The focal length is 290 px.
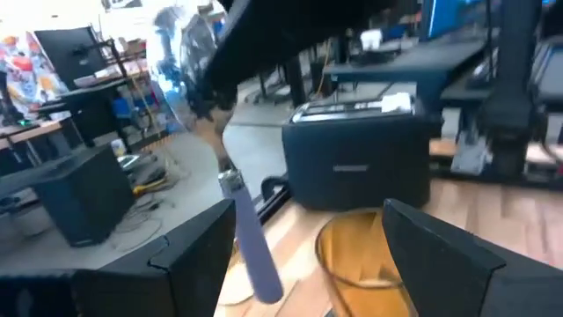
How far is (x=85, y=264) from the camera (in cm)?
190.2

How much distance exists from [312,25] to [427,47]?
1.201 meters

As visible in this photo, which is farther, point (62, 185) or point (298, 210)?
point (62, 185)

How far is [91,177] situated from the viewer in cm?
212.6

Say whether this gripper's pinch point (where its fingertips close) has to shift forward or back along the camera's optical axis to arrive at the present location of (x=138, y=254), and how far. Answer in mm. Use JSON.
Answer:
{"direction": "back", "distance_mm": 45}

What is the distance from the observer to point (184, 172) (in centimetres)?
305.0

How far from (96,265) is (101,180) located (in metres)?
0.675

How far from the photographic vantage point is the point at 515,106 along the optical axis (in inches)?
17.24

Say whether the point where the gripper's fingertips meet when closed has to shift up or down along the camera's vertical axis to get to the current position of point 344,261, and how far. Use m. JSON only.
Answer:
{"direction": "down", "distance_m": 0.076}

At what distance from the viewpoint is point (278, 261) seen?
0.450 meters

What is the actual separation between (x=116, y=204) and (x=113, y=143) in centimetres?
124.7

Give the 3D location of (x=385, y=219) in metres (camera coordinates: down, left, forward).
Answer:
(0.022, -0.037, 0.105)

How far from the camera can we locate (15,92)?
327.4 centimetres

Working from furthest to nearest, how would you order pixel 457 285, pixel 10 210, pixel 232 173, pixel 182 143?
pixel 182 143, pixel 10 210, pixel 232 173, pixel 457 285

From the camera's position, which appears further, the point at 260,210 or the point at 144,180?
the point at 144,180

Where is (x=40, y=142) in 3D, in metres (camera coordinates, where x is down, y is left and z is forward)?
(-0.163, 2.091, 2.414)

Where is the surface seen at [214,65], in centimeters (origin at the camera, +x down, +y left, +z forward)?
(-3.9, 2.8, 11.5)

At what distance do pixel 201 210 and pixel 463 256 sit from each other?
7.799 feet

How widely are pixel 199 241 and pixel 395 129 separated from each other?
0.406 meters

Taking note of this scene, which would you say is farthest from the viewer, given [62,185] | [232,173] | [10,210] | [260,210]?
[10,210]

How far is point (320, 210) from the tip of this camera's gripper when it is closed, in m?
0.442

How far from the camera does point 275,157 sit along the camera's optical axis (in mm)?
2989

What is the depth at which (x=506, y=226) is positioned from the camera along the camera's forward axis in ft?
1.404

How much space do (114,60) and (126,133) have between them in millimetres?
833

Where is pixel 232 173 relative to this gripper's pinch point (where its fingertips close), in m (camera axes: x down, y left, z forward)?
(-0.013, 0.036, 0.034)

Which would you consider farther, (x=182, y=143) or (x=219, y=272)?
(x=182, y=143)

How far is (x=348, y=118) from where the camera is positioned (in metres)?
0.445
